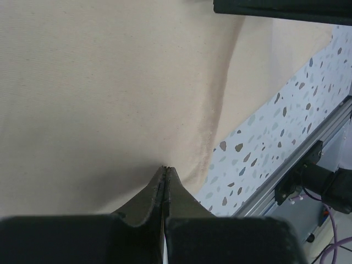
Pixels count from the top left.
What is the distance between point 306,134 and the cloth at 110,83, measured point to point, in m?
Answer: approximately 0.500 m
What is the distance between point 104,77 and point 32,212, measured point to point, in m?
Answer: approximately 0.092 m
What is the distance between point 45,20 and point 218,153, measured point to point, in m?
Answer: approximately 0.255 m
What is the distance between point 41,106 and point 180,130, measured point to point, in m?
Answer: approximately 0.099 m
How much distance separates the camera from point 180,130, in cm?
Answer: approximately 17.8 cm
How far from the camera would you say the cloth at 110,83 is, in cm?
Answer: approximately 13.5 cm
